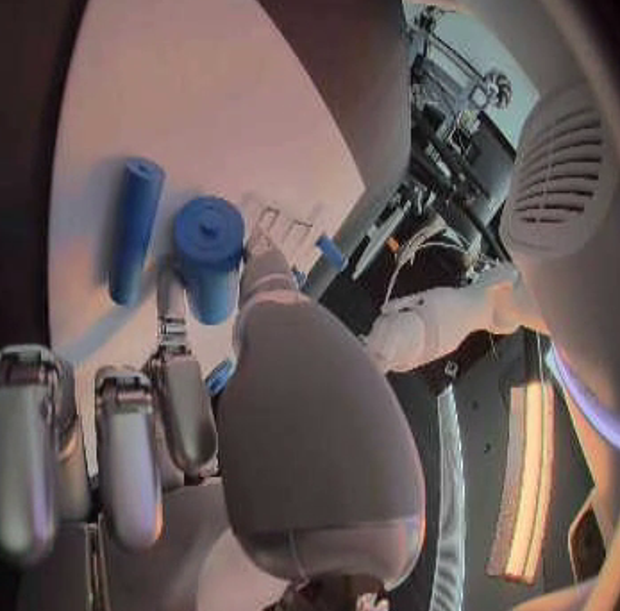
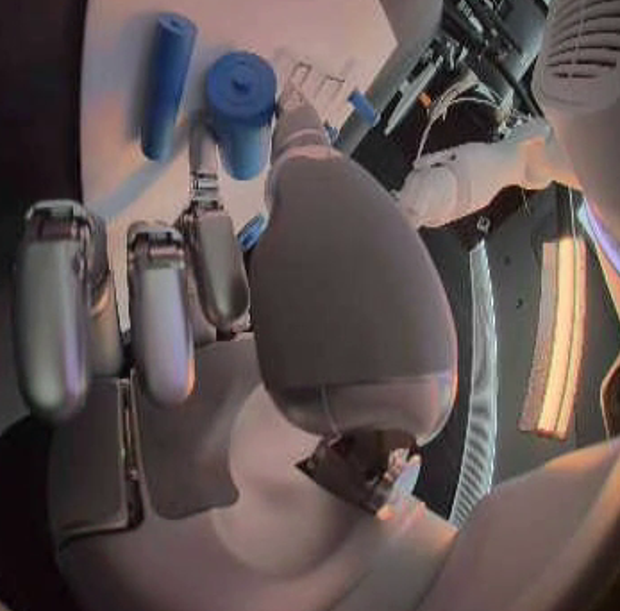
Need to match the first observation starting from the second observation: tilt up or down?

Up

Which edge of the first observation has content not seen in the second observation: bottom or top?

Top

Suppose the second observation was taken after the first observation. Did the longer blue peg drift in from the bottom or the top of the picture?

The bottom

